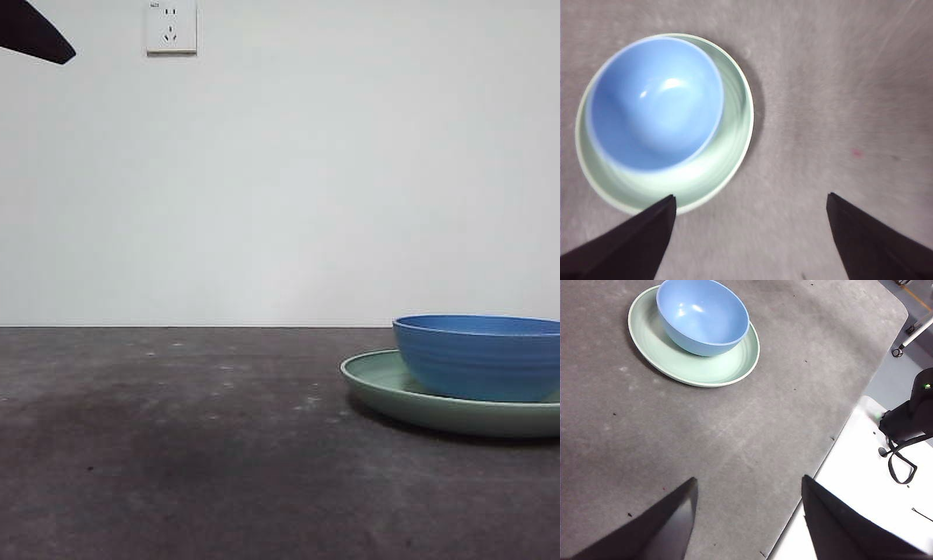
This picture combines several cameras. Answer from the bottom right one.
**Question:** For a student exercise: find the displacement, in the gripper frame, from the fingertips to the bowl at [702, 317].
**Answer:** left 82 mm; up 77 mm; forward 375 mm

